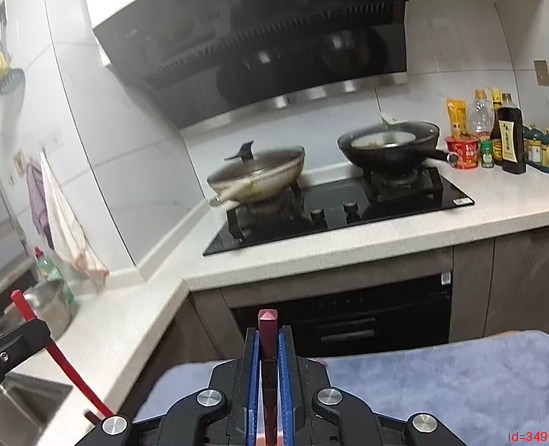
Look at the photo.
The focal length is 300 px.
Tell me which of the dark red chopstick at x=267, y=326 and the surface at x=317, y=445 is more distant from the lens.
dark red chopstick at x=267, y=326
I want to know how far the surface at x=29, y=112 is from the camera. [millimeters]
637
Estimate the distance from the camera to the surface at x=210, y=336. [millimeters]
837
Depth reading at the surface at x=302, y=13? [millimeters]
715
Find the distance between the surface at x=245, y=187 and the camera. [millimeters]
848
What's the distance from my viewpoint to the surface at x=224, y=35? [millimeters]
763
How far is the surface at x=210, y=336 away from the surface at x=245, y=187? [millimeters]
441
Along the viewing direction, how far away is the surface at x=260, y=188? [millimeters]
858
